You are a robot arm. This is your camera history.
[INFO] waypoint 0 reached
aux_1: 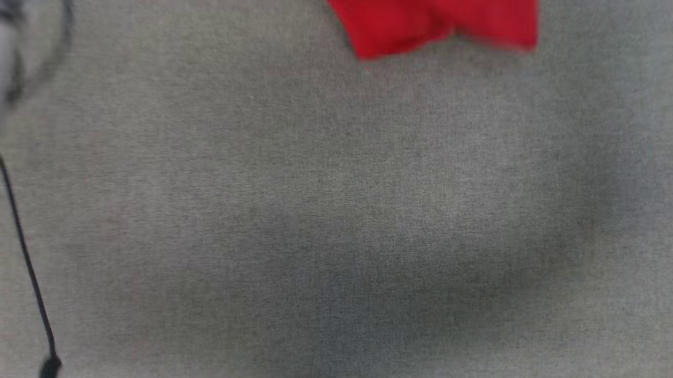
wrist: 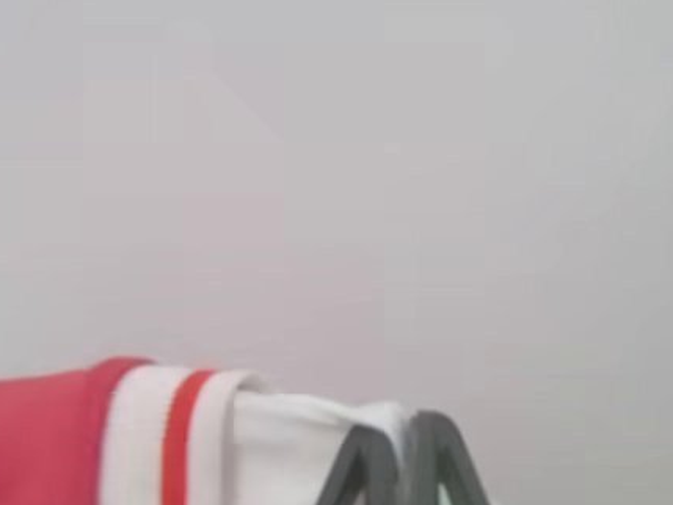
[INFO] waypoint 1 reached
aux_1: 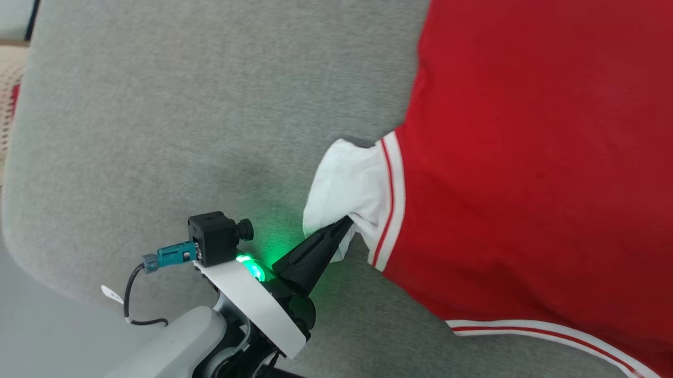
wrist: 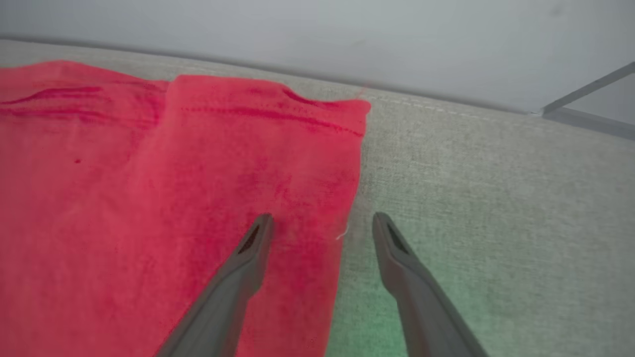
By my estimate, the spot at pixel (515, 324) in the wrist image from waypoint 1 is 5.1 in from the camera.
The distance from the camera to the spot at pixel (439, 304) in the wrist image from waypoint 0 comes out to 14.2 in.
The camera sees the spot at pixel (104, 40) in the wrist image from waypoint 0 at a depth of 13.6 in.
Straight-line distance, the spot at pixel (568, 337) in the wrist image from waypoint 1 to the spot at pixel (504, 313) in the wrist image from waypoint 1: 1.8 in.
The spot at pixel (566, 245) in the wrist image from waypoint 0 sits 13.2 in from the camera.
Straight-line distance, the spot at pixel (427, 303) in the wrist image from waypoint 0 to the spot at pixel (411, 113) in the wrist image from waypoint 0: 3.6 in.
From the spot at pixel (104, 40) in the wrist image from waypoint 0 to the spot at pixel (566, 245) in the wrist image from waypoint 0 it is 8.6 in.
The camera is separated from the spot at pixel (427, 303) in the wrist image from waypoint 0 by 14.3 in.
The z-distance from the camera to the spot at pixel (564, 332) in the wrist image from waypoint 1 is 5.1 in.
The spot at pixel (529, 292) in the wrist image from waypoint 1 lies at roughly 5.0 in from the camera.
